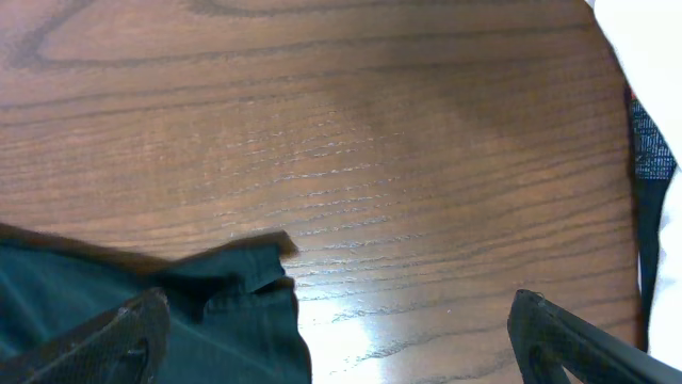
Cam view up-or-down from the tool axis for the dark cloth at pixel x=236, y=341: Down.
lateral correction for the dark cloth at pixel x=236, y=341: Left.
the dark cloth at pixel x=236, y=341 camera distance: 21 centimeters.
